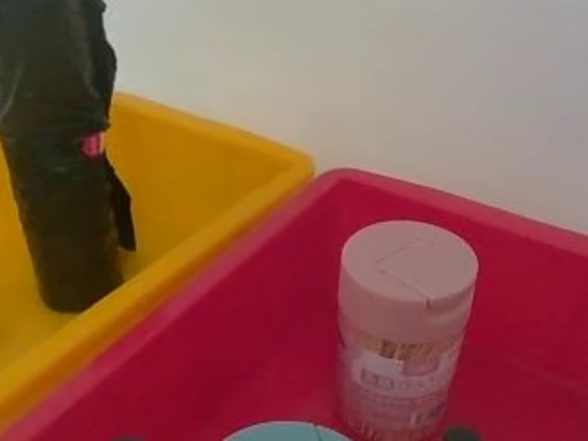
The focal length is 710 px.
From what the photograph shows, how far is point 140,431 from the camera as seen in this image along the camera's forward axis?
0.249 m

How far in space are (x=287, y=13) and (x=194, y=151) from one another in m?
0.110

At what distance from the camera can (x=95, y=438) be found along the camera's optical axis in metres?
0.227

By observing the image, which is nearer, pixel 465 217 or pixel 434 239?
pixel 434 239

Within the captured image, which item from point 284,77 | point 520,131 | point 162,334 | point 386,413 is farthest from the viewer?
point 284,77

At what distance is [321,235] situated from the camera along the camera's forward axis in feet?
1.083

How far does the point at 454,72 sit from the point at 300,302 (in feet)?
0.508

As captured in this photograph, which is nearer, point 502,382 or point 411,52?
point 502,382

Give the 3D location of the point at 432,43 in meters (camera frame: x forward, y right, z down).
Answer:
(0.389, 0.073, -0.093)

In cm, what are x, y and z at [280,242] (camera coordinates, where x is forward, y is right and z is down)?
(30.0, -0.6, 1.0)

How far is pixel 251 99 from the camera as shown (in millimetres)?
475

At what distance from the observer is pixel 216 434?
0.285 metres

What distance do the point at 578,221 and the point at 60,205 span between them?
26.8 centimetres

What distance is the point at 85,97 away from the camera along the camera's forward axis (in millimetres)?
297

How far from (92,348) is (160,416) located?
0.038 meters

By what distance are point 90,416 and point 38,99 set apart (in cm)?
13.7

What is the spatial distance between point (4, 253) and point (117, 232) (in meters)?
0.077

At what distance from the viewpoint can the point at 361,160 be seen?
448 millimetres

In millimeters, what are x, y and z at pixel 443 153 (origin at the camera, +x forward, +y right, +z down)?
(414, 85, -37)

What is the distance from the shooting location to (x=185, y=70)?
49.6 cm

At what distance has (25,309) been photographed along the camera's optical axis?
0.355m

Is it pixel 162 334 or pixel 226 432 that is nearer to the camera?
pixel 162 334

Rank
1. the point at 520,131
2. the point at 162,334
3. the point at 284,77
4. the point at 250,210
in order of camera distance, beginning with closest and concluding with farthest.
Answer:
the point at 162,334
the point at 250,210
the point at 520,131
the point at 284,77
